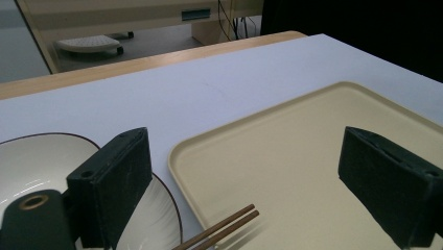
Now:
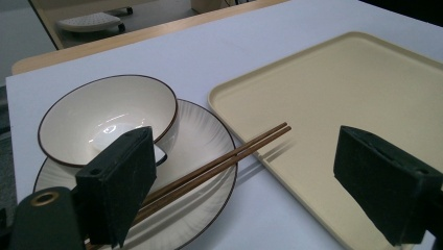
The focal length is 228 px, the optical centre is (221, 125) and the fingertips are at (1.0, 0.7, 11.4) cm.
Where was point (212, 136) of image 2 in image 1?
[160, 215]
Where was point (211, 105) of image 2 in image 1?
[170, 168]
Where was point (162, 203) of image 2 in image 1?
out of view
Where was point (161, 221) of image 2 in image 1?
out of view
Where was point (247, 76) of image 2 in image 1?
[220, 130]
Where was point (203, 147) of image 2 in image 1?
[146, 229]
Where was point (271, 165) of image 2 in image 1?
out of view
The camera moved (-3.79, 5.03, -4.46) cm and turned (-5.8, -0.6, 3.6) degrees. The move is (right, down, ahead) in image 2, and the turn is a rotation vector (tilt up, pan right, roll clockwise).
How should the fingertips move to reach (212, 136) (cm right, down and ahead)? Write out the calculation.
Match in image 1: (160, 215)
Lens distortion: small
With the camera's turn undone = (160, 215) rotated by (5.8, 0.6, -3.6) degrees = (169, 192)
Parallax in y = 192 - 136 = 56 px
Pixels from centre = 192 - 125 = 67 px
Depth = (focal length * move down - pixels from centre * move ahead) / parallax = (228 * 5.03 - 67 * (-4.46)) / 56 = (1146.84 - (-298.82)) / 56 = 1445.66 / 56 = 25.8 cm
Right of the camera = (x - centre x) * depth / focal length = (212 - 221) * 25.8 / 228 = -1.0 cm
Down from the camera = (y - centre y) * depth / focal length = (136 - 125) * 25.8 / 228 = 1.2 cm
Offset = (right, down, depth) - fingertips = (-1.0, 1.2, 25.8) - (1.0, 0.7, 11.4) = (-2.0, 0.5, 14.4) cm
Between the fingers? no
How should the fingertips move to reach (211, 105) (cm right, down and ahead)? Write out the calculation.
Match in image 1: (170, 168)
Lens distortion: small
With the camera's turn undone = (170, 168) rotated by (5.8, 0.6, -3.6) degrees = (175, 147)
Parallax in y = 147 - 105 = 42 px
Pixels from centre = 147 - 125 = 22 px
Depth = (focal length * move down - pixels from centre * move ahead) / parallax = (228 * 5.03 - 22 * (-4.46)) / 42 = (1146.84 - (-98.12)) / 42 = 1244.96 / 42 = 29.6 cm
Right of the camera = (x - centre x) * depth / focal length = (211 - 221) * 29.6 / 228 = -1.3 cm
Down from the camera = (y - centre y) * depth / focal length = (105 - 125) * 29.6 / 228 = -2.6 cm
Offset = (right, down, depth) - fingertips = (-1.3, -2.6, 29.6) - (1.0, 0.7, 11.4) = (-2.3, -3.3, 18.2) cm
Between the fingers? no
